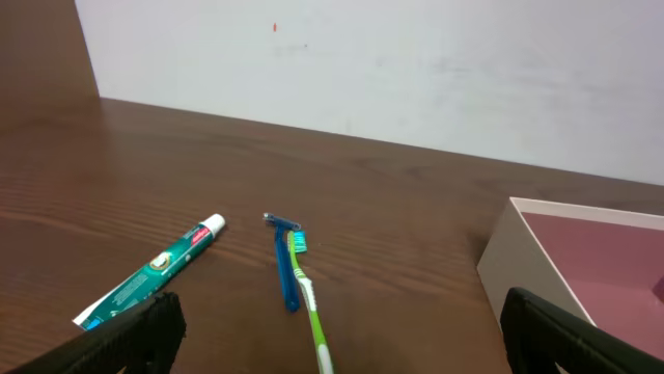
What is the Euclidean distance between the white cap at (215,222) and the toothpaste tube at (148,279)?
approx 83 millimeters
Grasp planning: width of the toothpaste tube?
23 millimeters, roughly.
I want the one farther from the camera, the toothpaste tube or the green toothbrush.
Farther: the green toothbrush
